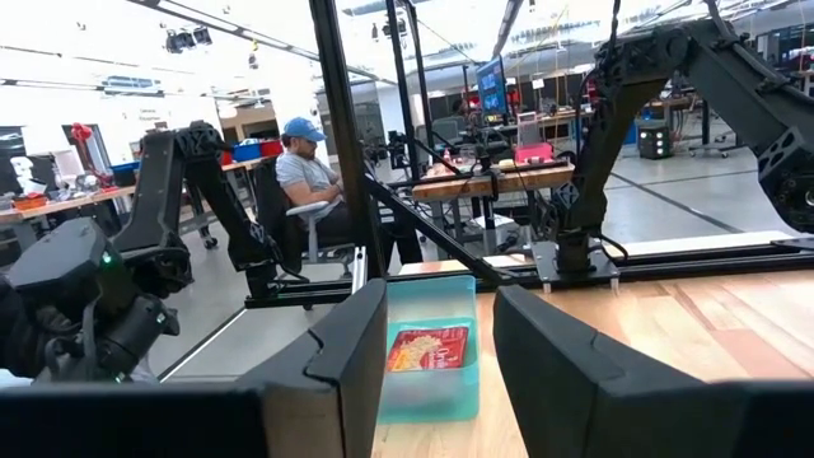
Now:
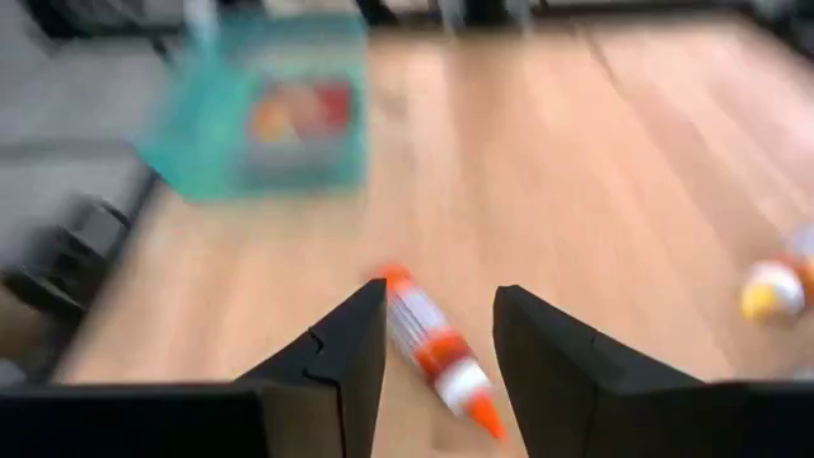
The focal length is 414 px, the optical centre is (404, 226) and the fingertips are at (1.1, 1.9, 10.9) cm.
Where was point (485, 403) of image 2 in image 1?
out of view
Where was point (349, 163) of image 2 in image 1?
[465, 398]
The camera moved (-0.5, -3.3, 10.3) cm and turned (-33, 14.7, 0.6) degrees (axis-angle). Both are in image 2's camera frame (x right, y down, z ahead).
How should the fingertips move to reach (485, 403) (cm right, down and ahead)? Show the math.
In image 1: out of view, so can't triangulate
Depth ≈ 22.4 cm
Right of the camera = (x - centre x) * depth / focal length = (485 - 404) * 22.4 / 414 = 4.4 cm
Down from the camera = (y - centre y) * depth / focal length = (403 - 226) * 22.4 / 414 = 9.6 cm
Offset = (right, down, depth) - fingertips = (4.4, 9.6, 22.4) - (1.1, 1.9, 10.9) = (3.3, 7.7, 11.5) cm
If I closed now, would that point be between the fingertips? no
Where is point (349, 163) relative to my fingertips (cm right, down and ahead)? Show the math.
In image 1: (465, 398)
Lens distortion: small, but the shift is too small to rely on once the turn is undone
Depth ≈ 35.8 cm
Right of the camera = (x - centre x) * depth / focal length = (349 - 404) * 35.8 / 414 = -4.8 cm
Down from the camera = (y - centre y) * depth / focal length = (163 - 226) * 35.8 / 414 = -5.4 cm
Offset = (right, down, depth) - fingertips = (-4.8, -5.4, 35.8) - (1.1, 1.9, 10.9) = (-5.9, -7.3, 24.9) cm
If I closed now, would that point be between the fingertips? no
